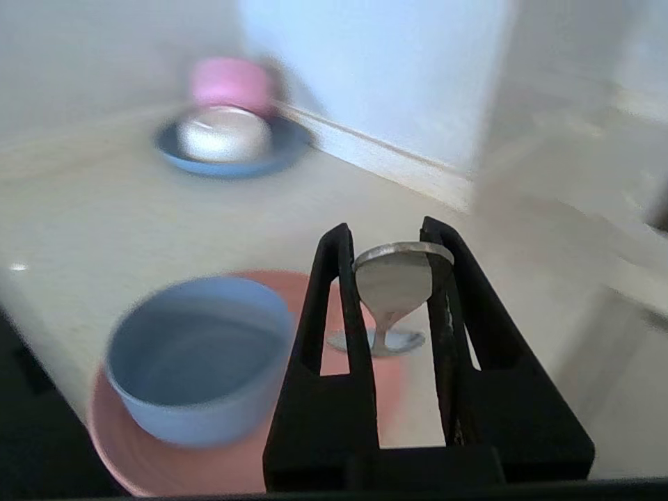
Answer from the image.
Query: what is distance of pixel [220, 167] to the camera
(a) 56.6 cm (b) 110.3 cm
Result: (a) 56.6 cm
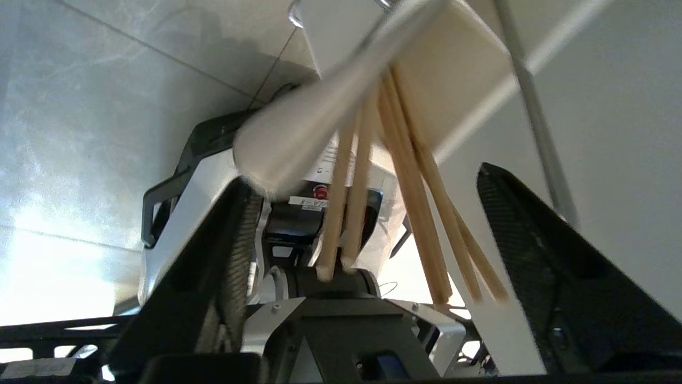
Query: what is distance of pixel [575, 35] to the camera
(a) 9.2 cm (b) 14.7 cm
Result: (b) 14.7 cm
